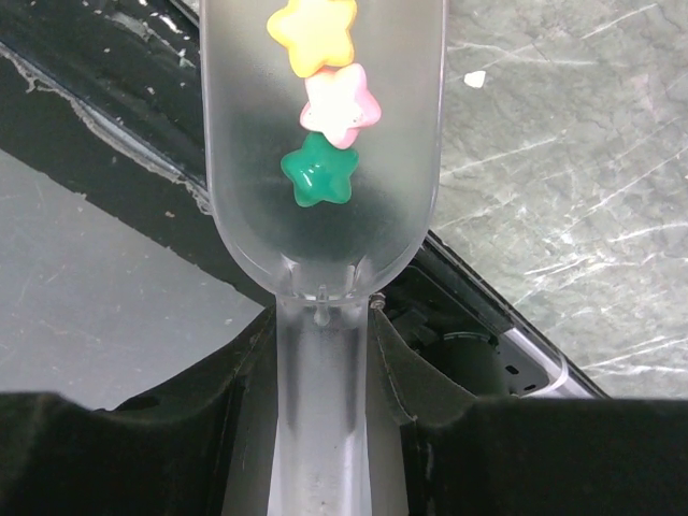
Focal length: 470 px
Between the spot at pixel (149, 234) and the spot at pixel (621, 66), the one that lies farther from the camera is the spot at pixel (149, 234).
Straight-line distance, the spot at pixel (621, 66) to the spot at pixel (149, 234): 269 mm.
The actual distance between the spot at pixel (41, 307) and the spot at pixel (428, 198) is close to 317 mm.
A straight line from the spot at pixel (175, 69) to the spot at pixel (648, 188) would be 267 mm long.
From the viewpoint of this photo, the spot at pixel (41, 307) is 326 mm away.
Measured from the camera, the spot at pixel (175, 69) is 217 mm away.
